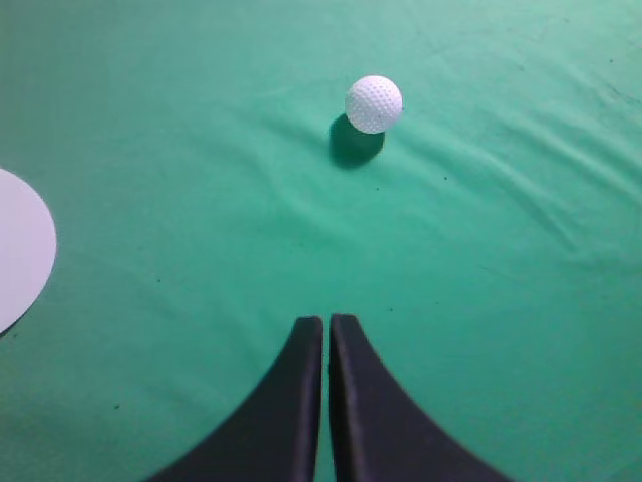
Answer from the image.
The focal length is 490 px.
With respect to the gripper tips, the lateral displacement of the round white plate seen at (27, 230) is 7.1 inches left.
Depth-wise, along the approach, the round white plate lies in front of the fingers by 7.0 inches.
